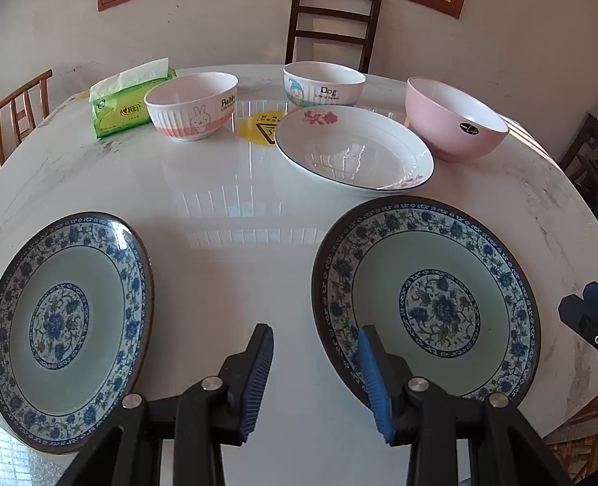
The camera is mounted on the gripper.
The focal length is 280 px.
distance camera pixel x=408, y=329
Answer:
17.0 centimetres
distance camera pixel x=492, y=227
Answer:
25.2 centimetres
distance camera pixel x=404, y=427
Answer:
5.7 centimetres
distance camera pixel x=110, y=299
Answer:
16.3 centimetres
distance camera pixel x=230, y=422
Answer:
6.3 centimetres
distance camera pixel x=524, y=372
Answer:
13.4 centimetres
